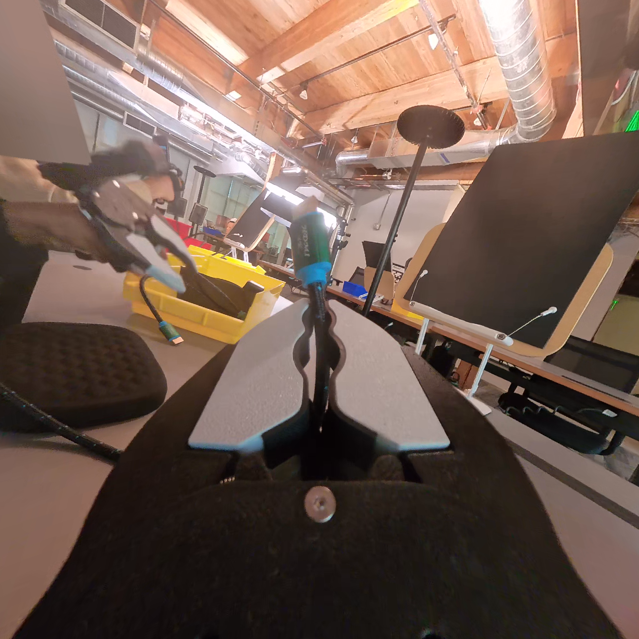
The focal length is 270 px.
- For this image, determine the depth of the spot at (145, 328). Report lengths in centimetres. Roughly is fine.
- approximately 41 centimetres
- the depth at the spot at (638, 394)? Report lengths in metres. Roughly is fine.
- approximately 4.33 metres
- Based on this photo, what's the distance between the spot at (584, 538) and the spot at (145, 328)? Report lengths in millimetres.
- approximately 599 millimetres
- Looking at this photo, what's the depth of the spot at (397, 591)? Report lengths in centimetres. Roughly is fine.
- approximately 4 centimetres
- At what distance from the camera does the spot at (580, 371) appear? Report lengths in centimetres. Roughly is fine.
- approximately 188 centimetres
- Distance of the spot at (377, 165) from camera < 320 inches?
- yes
